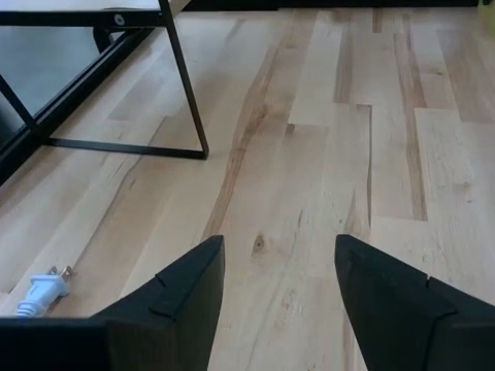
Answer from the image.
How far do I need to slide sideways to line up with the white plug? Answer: 15.3 centimeters left
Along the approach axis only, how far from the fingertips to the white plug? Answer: 9.9 centimeters
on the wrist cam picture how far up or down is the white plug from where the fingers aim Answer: 9.1 centimeters down
